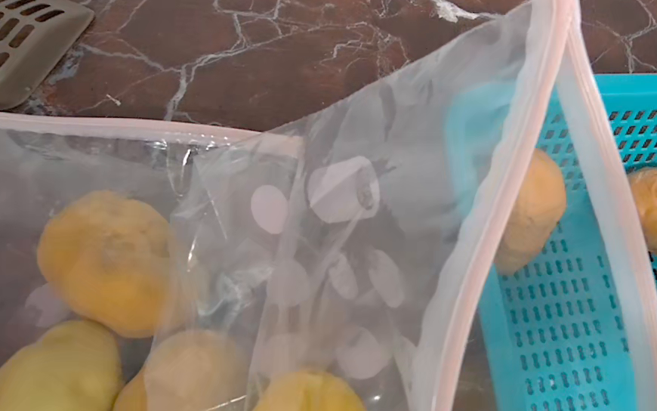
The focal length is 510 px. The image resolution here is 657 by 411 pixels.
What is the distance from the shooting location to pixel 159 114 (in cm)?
40.4

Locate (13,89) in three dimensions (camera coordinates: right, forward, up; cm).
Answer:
(-20.2, 39.6, 7.2)

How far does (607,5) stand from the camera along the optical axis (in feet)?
1.54

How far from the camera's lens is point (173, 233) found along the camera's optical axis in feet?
1.06

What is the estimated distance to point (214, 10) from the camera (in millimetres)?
444

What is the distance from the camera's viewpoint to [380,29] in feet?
1.45

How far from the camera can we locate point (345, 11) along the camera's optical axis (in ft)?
1.47

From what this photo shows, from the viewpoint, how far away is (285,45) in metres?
0.43

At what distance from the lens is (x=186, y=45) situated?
42.9 cm

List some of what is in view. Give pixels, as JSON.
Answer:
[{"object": "clear zipper bag", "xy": [368, 253]}]
